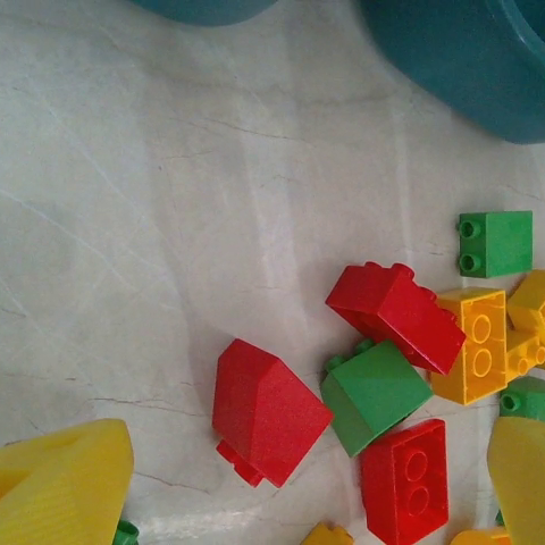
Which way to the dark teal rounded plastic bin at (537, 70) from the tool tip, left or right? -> Right for the dark teal rounded plastic bin at (537, 70).
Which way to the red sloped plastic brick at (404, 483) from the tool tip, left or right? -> Right for the red sloped plastic brick at (404, 483).
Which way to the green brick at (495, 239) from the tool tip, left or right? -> Right for the green brick at (495, 239).
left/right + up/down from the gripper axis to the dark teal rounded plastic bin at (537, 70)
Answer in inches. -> To center the dark teal rounded plastic bin at (537, 70) on the tool axis, the gripper moves 3.0in right and 2.7in up.
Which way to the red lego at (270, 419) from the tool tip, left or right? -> Left for the red lego at (270, 419).
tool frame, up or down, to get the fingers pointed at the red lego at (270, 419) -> For pointing at the red lego at (270, 419), the required vertical shift in the tool frame is down.
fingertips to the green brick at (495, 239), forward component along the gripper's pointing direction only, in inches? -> 5.1in or so.
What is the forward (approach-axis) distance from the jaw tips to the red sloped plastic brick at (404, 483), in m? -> Looks like 0.059m.
